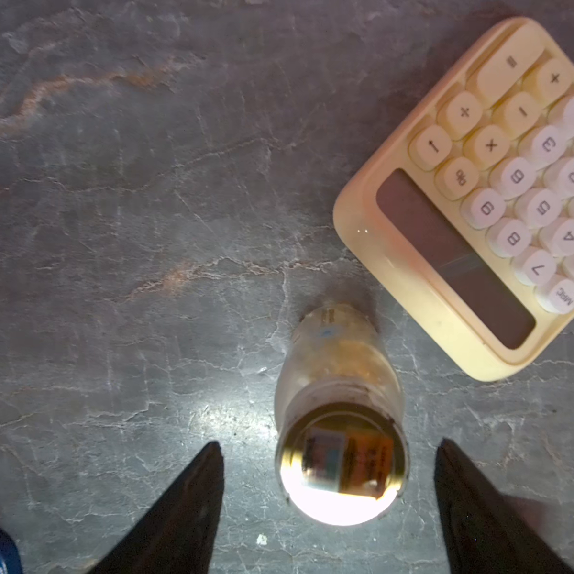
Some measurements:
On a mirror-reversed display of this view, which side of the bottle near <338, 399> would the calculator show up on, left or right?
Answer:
left
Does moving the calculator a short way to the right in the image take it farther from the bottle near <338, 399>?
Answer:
yes
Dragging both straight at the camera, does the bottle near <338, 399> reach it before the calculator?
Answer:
yes
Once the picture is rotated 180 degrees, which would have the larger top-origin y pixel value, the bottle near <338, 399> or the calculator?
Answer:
the calculator
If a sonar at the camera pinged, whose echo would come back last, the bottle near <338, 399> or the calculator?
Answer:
the calculator
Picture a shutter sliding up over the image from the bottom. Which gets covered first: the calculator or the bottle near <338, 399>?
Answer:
the bottle
